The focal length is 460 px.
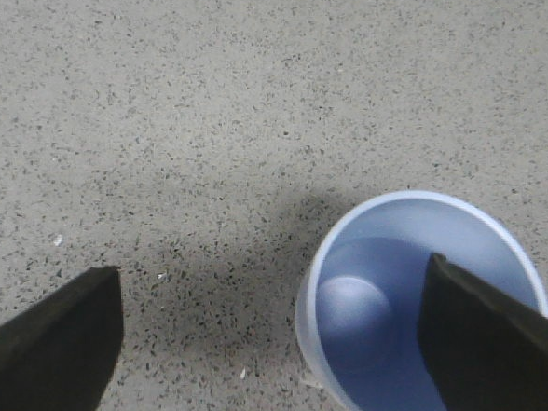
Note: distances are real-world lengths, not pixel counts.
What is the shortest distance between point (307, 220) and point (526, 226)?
130 millimetres

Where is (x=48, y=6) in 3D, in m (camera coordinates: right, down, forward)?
(-0.144, -0.127, 0.289)

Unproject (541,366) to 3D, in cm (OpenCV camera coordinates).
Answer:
(4.1, 2.5, 7.2)

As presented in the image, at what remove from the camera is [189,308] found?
0.242m

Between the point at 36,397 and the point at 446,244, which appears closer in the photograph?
the point at 36,397

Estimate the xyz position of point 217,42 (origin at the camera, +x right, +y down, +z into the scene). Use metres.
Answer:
(-0.036, -0.105, 0.292)

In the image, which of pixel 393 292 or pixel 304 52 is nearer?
pixel 393 292

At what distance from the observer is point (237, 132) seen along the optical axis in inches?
10.80

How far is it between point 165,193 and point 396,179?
0.136 m

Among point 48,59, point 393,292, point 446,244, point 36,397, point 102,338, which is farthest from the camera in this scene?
point 48,59

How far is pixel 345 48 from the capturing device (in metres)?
0.299

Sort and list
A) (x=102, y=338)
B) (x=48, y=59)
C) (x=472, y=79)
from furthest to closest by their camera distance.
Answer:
(x=472, y=79), (x=48, y=59), (x=102, y=338)

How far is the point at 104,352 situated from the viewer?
0.316 feet

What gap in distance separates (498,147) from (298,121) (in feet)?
0.412

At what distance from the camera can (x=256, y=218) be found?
0.259 meters

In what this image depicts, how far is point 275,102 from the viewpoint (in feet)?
0.927

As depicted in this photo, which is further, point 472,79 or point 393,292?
point 472,79

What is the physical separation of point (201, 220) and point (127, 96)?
91 mm

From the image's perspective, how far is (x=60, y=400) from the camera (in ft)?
0.264

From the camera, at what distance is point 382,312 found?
0.250 metres

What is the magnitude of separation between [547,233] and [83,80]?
0.954ft

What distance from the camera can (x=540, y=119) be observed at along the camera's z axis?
296 millimetres

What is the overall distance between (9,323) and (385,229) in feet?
0.482
